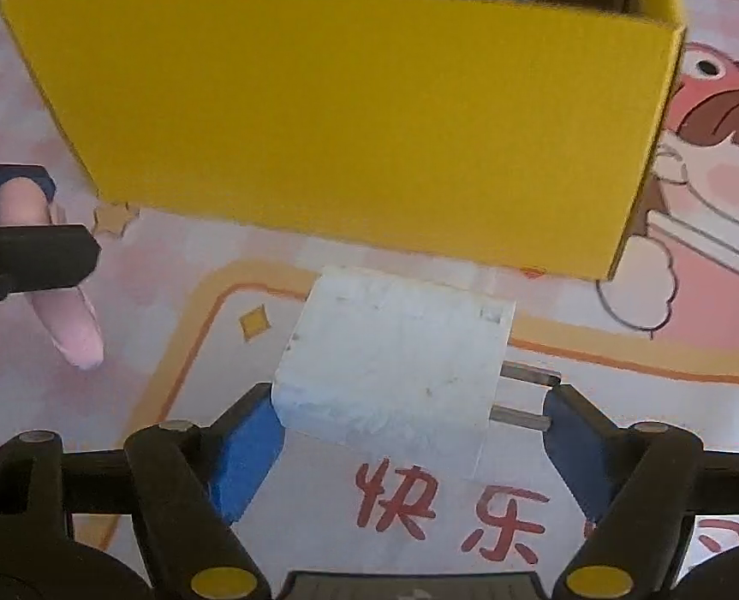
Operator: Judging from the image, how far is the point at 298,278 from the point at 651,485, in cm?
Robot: Approximately 19.1 cm
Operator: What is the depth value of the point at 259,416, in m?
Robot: Approximately 0.130 m
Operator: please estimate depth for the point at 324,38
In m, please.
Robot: Approximately 0.176 m
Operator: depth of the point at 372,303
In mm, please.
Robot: Approximately 144 mm
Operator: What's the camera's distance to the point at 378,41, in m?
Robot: Approximately 0.172 m
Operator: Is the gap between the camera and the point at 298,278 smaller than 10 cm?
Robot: No
